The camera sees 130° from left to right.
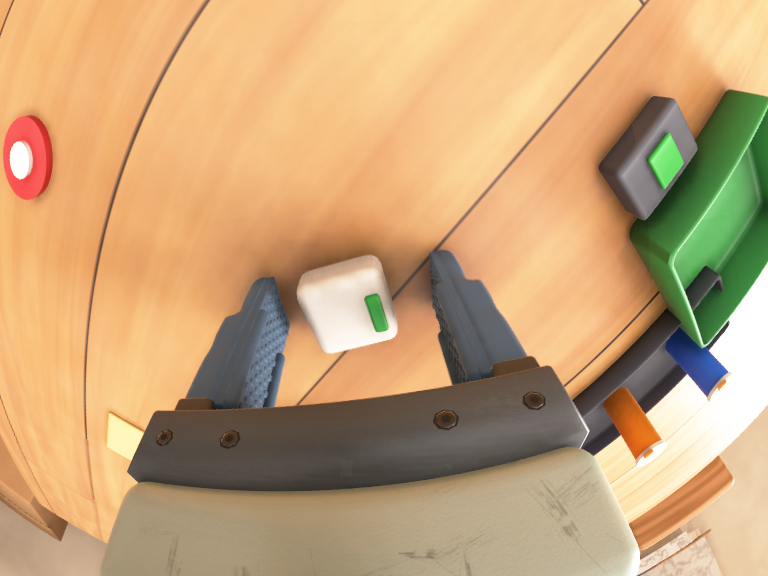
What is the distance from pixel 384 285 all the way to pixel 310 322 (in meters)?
0.034

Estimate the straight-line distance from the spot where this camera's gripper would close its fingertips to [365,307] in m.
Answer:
0.021

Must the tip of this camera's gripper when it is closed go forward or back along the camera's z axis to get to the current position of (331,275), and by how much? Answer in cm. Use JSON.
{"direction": "back", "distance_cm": 2.1}

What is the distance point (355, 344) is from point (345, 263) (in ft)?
0.114

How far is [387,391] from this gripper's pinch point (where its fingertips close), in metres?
0.069

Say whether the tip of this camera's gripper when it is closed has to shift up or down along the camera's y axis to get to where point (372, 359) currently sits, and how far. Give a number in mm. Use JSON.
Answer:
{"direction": "down", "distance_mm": 36}

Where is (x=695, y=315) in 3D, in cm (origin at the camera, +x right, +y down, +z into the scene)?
(22.0, 1.9, 16.7)

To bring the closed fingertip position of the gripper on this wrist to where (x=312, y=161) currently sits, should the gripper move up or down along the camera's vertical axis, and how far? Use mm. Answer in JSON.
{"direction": "up", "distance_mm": 50}

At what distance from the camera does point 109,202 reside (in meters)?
0.120

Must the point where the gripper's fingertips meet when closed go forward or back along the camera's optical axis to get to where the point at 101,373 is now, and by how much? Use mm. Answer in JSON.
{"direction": "forward", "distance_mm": 19}

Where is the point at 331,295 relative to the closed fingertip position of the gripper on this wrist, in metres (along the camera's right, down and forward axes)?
(-0.007, 0.002, -0.023)

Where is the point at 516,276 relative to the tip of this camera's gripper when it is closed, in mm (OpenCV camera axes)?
(77, -7, 2)

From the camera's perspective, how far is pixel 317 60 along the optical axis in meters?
0.103

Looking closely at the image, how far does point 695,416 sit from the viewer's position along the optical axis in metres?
0.278

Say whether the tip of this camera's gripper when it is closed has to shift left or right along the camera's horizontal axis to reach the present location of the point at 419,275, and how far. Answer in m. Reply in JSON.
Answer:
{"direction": "right", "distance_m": 0.029}

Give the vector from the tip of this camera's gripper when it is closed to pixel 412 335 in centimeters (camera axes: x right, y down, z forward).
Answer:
(2.7, 2.3, 1.5)

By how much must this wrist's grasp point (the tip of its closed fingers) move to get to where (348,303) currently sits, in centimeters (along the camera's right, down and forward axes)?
(-0.1, 0.5, -2.0)

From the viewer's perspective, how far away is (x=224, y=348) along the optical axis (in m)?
0.102

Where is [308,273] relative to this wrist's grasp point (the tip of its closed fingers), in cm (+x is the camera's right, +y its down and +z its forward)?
(-1.9, -0.7, -1.3)

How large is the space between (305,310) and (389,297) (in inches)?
1.37
